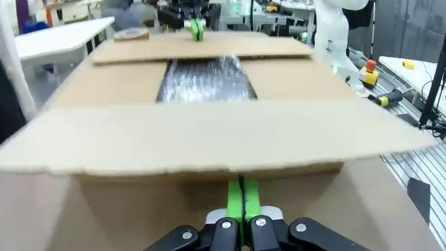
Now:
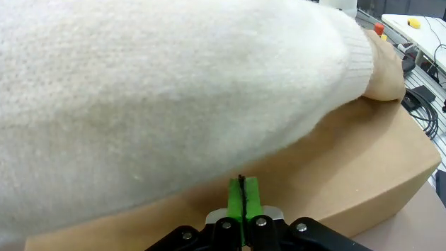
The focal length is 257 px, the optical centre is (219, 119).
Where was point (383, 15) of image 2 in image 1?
[380, 57]
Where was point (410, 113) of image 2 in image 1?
hidden
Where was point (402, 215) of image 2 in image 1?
[345, 170]
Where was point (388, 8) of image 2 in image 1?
hidden
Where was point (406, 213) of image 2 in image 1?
[349, 169]
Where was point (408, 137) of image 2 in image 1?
[332, 86]
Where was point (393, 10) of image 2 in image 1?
hidden
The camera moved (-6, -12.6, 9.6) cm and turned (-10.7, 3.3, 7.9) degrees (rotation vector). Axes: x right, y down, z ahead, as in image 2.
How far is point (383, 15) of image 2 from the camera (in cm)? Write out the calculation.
Match in image 1: (380, 57)
Lens distortion: too large to triangulate
Depth by eye ≈ 84.6 cm
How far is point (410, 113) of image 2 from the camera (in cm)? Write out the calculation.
Match in image 1: hidden, so can't triangulate
Depth by eye ≈ 54.5 cm
